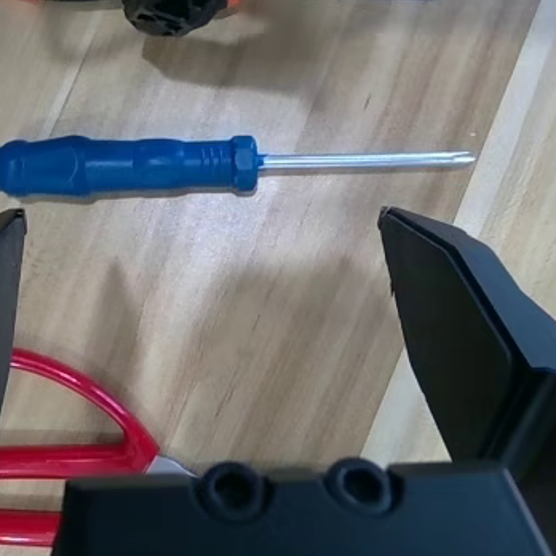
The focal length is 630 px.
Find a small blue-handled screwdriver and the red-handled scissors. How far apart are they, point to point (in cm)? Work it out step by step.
Small blue-handled screwdriver: pixel (130, 168), depth: about 20.7 cm
Red-handled scissors: pixel (64, 460), depth: about 20.8 cm
Difference across the image: about 9.9 cm
Depth difference = 20.8 - 20.7 = 0.1 cm
Distance = sqrt(difference across the image^2 + depth difference^2) = sqrt(9.9^2 + 0.1^2) = 9.9 cm
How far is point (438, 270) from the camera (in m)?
0.106
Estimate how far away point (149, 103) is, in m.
0.218
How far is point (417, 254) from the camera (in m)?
0.114
